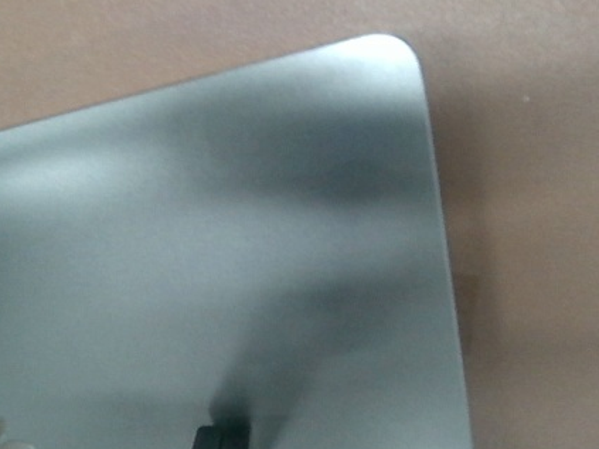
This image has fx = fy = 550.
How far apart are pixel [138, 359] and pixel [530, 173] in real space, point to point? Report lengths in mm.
roughly 116 mm
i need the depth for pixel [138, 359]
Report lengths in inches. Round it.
6 in.
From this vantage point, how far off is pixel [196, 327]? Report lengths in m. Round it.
About 0.15 m from the camera.
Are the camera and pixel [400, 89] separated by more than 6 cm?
Yes
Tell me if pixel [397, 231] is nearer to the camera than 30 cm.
Yes
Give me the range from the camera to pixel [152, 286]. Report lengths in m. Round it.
Approximately 0.15 m.
